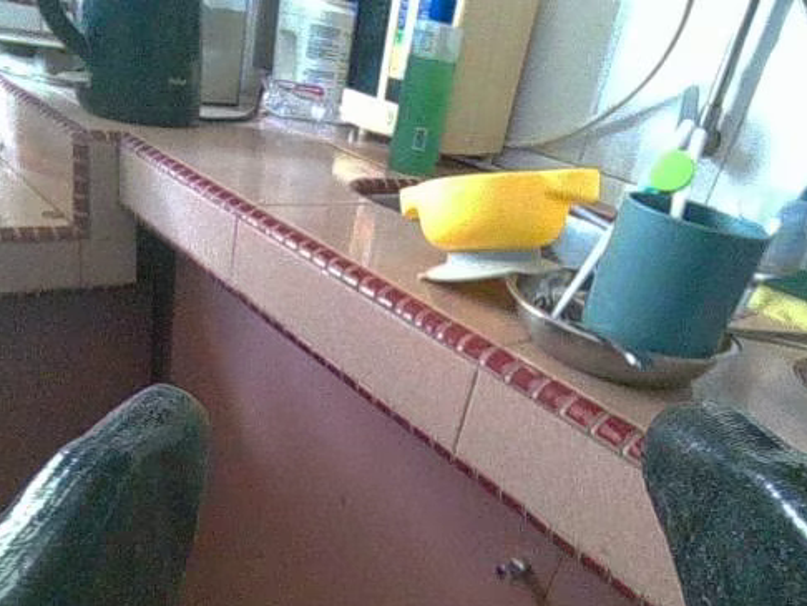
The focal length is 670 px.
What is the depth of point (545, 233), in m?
0.432
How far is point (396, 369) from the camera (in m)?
0.435
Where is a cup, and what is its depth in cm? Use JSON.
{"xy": [673, 278], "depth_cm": 34.0}
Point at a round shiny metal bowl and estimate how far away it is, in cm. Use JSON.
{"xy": [562, 339], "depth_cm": 37.0}
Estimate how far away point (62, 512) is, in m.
0.064
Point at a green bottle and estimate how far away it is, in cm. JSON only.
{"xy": [435, 40], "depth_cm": 75.2}
